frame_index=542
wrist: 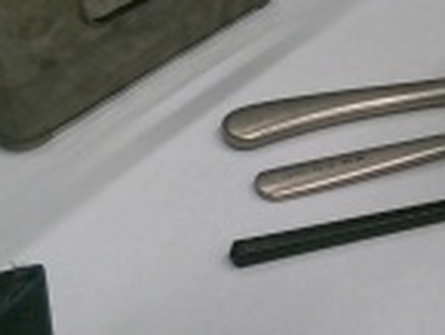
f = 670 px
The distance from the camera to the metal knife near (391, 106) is 25.1 cm.
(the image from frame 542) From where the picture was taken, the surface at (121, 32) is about 24.5 cm away.
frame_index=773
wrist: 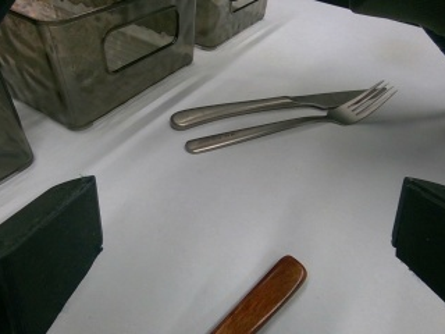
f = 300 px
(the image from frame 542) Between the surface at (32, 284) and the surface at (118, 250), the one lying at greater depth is the surface at (118, 250).
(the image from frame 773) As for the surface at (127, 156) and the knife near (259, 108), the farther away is the knife near (259, 108).
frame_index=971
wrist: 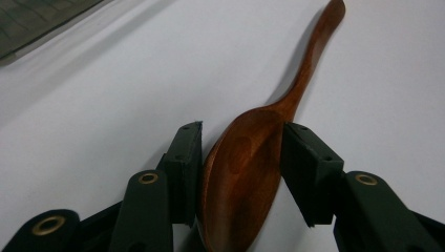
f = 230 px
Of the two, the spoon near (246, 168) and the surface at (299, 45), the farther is the surface at (299, 45).
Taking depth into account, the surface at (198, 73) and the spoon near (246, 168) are 6.9 cm apart.
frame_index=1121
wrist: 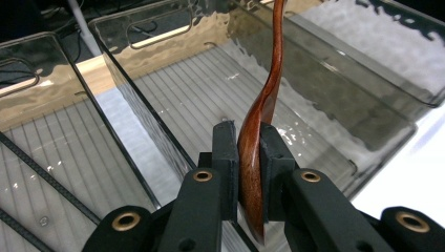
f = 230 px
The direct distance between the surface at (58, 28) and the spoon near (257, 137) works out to 184.3 cm.
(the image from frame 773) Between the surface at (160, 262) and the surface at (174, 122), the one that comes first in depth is the surface at (160, 262).
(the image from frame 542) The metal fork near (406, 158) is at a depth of 22.8 cm.
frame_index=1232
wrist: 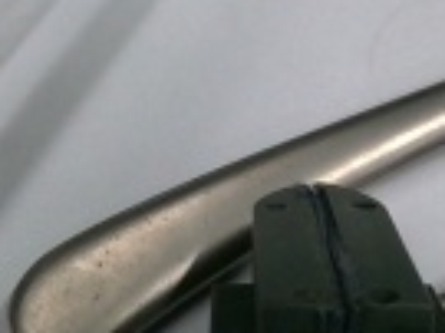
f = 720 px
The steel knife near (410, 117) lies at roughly 12.4 cm from the camera.
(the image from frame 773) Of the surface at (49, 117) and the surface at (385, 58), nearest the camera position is the surface at (49, 117).
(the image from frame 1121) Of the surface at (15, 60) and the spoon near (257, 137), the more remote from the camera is the surface at (15, 60).
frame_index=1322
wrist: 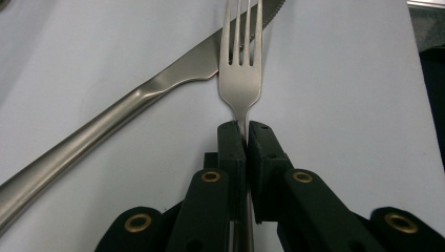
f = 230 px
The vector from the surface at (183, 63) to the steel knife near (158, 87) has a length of 2.0 cm.
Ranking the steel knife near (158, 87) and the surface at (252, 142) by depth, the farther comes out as the steel knife near (158, 87).
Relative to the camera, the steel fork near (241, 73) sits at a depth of 12.3 cm.
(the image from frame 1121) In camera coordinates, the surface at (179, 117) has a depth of 25.1 cm.
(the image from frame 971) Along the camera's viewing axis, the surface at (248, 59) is 14.4 cm out.
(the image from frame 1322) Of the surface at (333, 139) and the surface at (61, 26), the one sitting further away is the surface at (61, 26).
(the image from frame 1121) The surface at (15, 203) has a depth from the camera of 18.7 cm.
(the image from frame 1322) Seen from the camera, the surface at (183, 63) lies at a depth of 12.7 cm.
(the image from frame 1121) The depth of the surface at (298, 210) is 6.4 cm.
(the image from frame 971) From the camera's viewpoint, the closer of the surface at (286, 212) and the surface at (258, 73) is the surface at (286, 212).
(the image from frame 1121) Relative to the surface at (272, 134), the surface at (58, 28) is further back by 135.7 cm.
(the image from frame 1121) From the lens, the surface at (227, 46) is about 31.5 cm away.
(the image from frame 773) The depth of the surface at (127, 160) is 20.3 cm.
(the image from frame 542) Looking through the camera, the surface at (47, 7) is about 21.7 cm away.
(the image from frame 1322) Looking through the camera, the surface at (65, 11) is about 14.4 cm away.
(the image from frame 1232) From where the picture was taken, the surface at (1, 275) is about 11.3 cm away.
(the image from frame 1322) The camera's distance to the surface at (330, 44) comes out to 13.7 cm.
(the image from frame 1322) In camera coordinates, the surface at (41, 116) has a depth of 11.9 cm.
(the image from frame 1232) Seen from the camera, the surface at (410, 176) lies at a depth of 12.5 cm.
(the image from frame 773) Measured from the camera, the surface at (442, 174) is 23.0 cm away.
